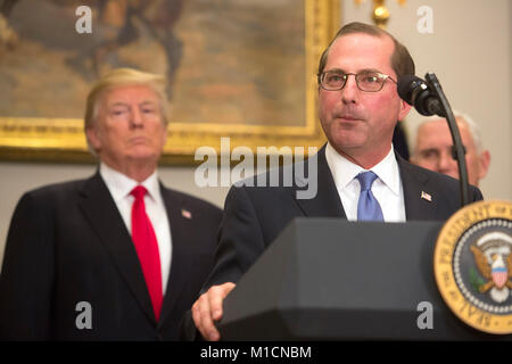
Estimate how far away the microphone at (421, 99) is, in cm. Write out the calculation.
Opposite edges: (399, 79), (444, 117)
True span parallel to the image plane ≈ 15.6 cm
Apparent span = √((444 - 399)² + (117 - 79)²) = 59 px
Focal length ≈ 1760 px
Distance from the camera = focal length × true span / apparent span = 1760 × 15.6 / 59 = 465.4 cm
